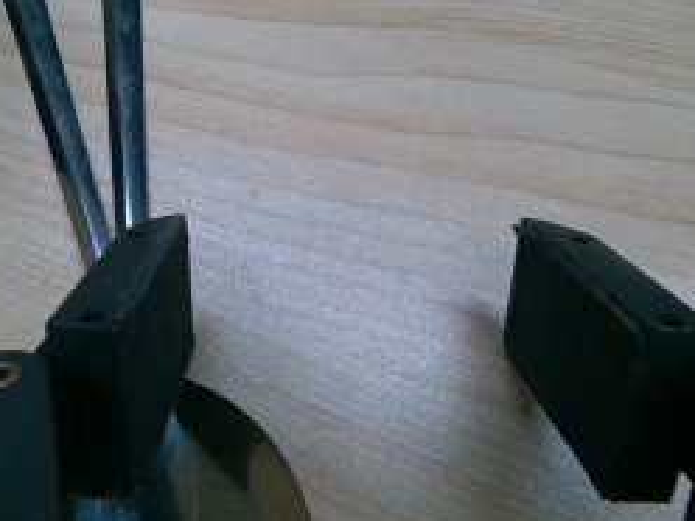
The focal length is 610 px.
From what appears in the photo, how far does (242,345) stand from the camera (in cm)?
10.6

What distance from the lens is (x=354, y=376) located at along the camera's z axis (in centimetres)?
10.5

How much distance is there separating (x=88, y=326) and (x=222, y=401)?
0.137 ft

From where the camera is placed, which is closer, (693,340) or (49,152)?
(693,340)

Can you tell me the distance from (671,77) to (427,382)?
0.096 metres

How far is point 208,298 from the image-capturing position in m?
0.109

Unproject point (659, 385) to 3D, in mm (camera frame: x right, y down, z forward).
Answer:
(33, 13, 68)

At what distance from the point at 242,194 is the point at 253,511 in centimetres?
5.9

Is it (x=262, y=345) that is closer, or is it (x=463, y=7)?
(x=262, y=345)

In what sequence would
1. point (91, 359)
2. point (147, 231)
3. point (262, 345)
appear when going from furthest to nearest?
point (262, 345) > point (147, 231) > point (91, 359)

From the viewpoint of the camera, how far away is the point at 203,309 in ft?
0.355

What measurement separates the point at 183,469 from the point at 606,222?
0.300 feet

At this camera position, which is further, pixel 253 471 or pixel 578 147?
pixel 578 147

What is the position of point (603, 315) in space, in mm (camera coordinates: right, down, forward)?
(29, 6, 72)

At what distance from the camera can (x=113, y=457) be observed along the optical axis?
67 millimetres

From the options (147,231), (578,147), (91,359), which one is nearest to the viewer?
(91,359)

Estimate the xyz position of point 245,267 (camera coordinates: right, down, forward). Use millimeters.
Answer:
(-19, 1, 113)

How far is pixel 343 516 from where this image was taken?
9.4 cm

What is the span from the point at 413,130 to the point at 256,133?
33 millimetres

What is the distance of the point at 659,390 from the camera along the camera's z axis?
2.67 inches

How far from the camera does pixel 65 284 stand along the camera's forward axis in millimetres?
108

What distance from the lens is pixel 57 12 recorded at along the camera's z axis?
0.140 m

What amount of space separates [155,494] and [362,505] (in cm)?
3.3
